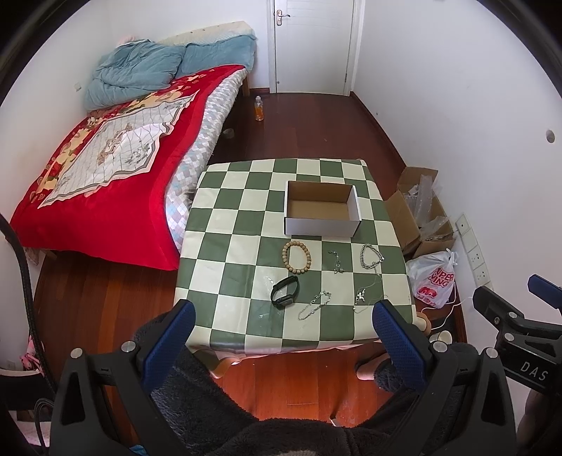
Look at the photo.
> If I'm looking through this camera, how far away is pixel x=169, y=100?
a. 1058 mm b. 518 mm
a
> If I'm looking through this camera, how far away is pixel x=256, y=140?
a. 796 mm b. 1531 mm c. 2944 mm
b
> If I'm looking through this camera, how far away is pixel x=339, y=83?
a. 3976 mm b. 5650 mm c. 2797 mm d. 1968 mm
d
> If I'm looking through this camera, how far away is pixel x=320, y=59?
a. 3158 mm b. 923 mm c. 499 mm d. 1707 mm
d
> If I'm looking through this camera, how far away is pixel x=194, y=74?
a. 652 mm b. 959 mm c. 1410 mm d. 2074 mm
c
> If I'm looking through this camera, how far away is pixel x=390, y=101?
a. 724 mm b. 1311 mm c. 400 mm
b
